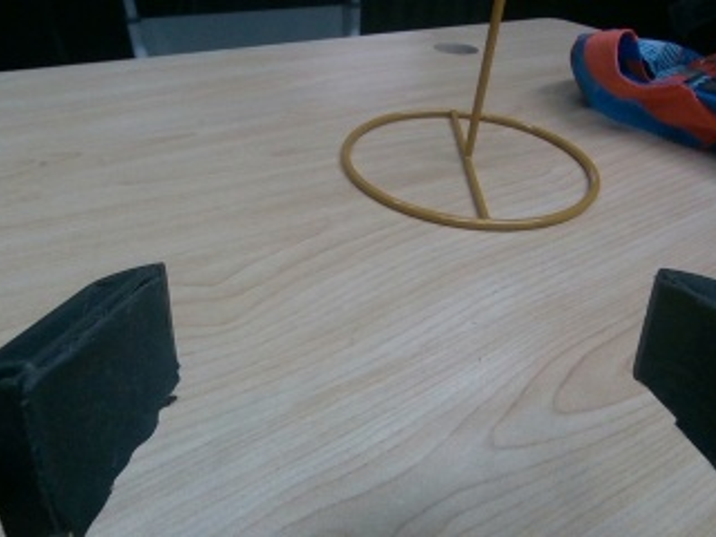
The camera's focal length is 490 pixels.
**Depth estimate for the surface at (632, 511), please. Report lengths in inches. Answer in a sentence.**
The surface at (632, 511) lies at roughly 5.4 in from the camera.

**Estimate depth: the surface at (41, 182). Report lengths in inches. Answer in a sentence.**
Seen from the camera, the surface at (41, 182) lies at a depth of 10.8 in.

**Depth of the surface at (477, 385) from the viewer, in inches? Answer in a sentence.**
From the lens, the surface at (477, 385) is about 6.8 in away.

**distance from camera to the surface at (271, 119), in inches? Answer in a sentence.**
Relative to the camera, the surface at (271, 119) sits at a depth of 14.1 in.

